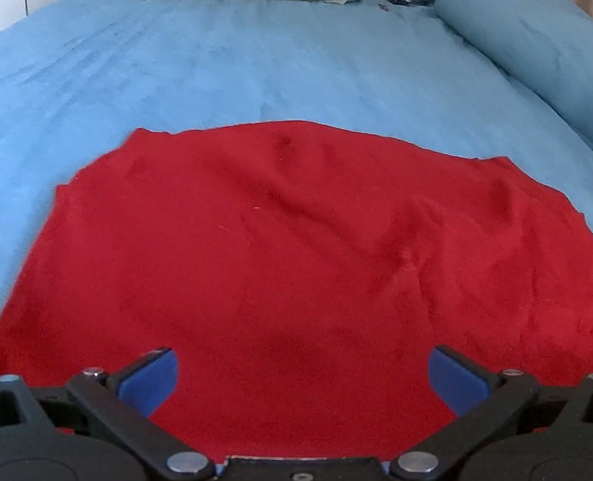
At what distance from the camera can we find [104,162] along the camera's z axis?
30.2 cm

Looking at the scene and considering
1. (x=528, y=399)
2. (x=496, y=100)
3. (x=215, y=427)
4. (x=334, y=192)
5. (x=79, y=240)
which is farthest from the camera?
(x=496, y=100)

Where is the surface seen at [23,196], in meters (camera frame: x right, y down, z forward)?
(-0.232, -0.041, 0.271)

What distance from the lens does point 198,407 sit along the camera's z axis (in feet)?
0.561

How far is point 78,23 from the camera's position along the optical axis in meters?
0.661

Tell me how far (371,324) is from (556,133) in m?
0.472

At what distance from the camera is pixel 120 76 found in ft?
1.485

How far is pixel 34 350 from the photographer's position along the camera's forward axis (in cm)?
17.7

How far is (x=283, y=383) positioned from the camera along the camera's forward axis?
0.608ft

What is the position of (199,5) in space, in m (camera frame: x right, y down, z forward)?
(-0.236, -0.574, 0.802)

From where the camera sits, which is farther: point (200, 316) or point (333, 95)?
point (333, 95)

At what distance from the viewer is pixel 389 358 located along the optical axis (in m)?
0.200

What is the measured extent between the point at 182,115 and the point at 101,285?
0.233 meters

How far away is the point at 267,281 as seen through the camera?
229 millimetres

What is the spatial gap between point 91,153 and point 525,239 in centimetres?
38.8

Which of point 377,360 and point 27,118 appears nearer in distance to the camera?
point 377,360

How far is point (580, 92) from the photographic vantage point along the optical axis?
44.9cm

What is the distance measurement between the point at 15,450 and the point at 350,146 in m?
0.345

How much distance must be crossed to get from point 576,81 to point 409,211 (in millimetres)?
452

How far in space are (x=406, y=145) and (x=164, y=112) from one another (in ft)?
0.835

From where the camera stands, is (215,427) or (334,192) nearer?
(215,427)

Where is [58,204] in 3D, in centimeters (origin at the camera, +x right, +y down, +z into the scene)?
(-18.3, -3.0, 26.0)

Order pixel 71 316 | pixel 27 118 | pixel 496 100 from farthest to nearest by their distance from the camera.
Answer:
pixel 496 100 → pixel 27 118 → pixel 71 316
